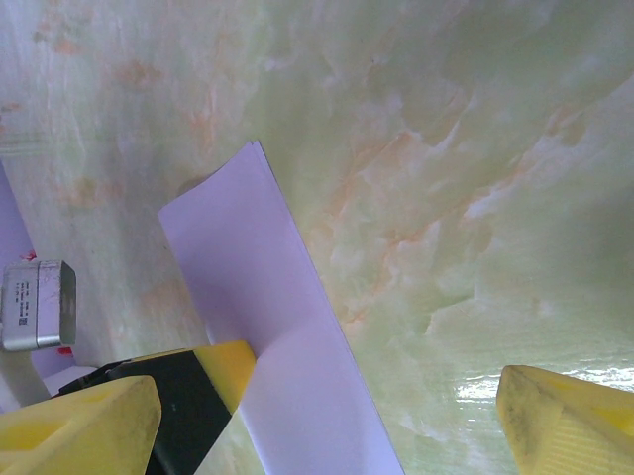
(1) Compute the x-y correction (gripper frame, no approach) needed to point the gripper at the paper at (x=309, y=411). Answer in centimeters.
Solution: left: 0.7 centimeters, then down: 10.5 centimeters
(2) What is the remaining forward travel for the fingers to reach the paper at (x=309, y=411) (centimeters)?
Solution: ~8.4 centimeters
